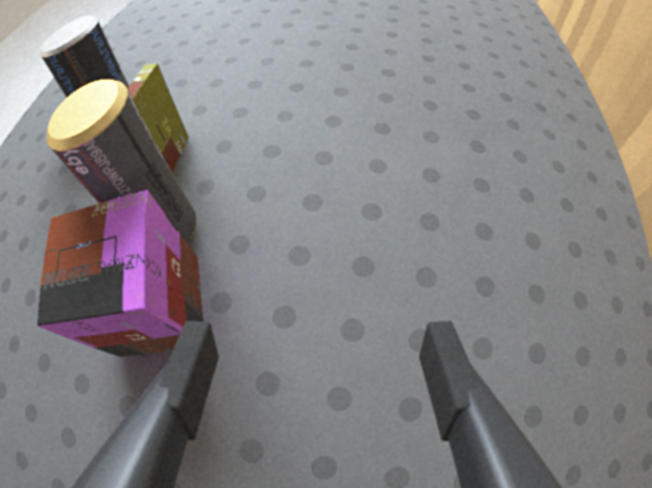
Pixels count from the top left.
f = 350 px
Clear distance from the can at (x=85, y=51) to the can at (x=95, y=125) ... 16.6 centimetres
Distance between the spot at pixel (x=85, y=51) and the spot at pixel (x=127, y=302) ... 28.9 centimetres
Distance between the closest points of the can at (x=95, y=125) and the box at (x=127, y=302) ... 0.5 centimetres
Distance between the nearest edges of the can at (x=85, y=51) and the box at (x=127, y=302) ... 20.8 centimetres
